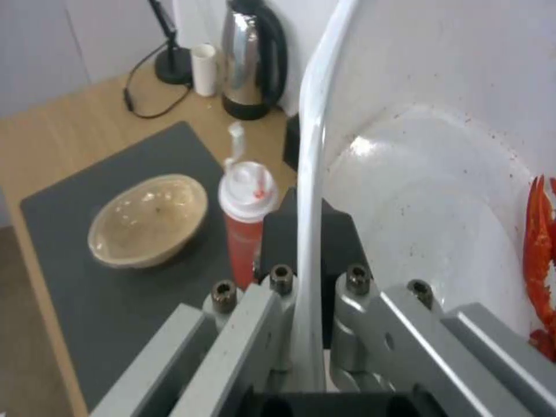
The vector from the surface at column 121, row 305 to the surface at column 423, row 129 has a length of 52.5 cm.
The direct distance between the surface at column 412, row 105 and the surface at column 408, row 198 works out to 4.5 cm.
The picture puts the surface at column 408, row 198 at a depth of 18.4 cm.
